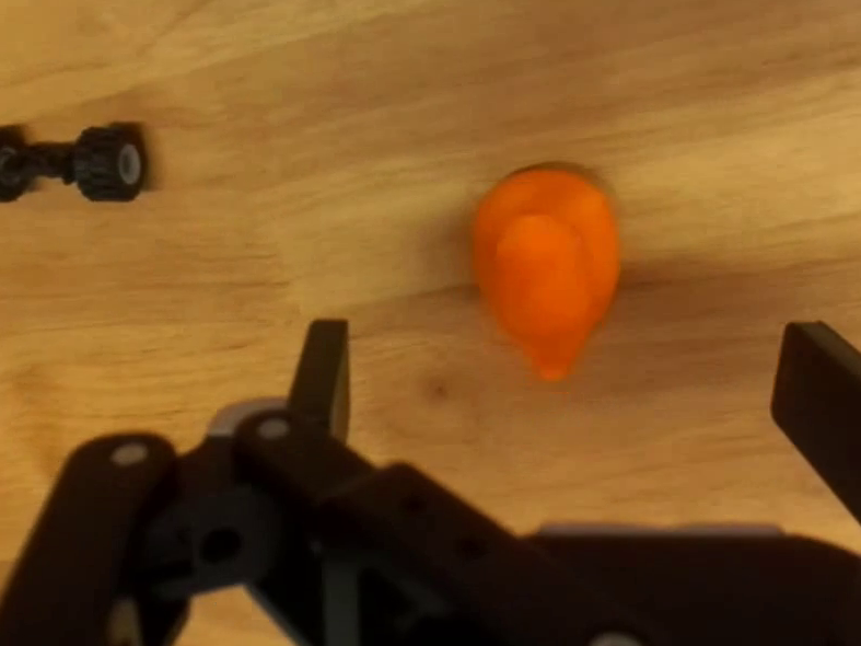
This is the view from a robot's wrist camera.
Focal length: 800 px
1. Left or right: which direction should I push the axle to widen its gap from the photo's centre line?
left
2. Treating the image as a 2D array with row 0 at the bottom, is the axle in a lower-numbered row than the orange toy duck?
no
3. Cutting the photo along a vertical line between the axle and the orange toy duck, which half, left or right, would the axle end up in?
left
